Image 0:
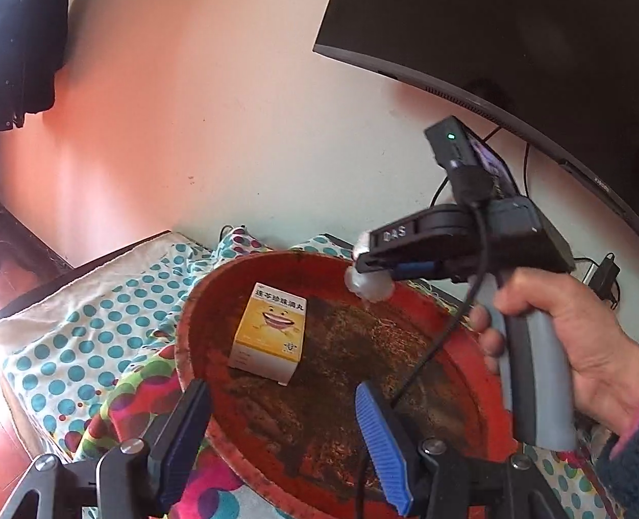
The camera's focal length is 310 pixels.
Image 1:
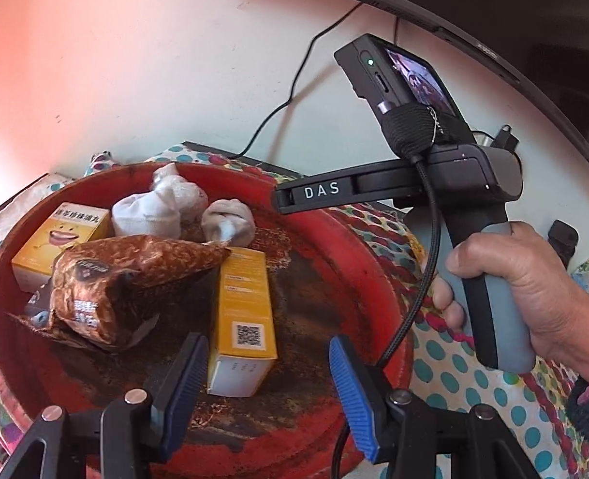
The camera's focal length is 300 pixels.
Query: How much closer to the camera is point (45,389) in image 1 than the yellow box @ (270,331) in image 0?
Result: 12.7 centimeters
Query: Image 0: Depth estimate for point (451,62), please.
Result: ~34.9 centimeters
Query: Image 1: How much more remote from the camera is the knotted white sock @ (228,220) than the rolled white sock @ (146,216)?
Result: ~4.2 centimeters
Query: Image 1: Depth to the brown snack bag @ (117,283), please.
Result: ~11.8 centimeters
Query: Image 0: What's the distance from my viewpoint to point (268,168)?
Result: ~60.0 centimeters
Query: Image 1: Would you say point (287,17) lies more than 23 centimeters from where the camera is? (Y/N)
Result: Y
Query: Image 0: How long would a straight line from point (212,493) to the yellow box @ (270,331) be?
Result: ~13.1 centimeters
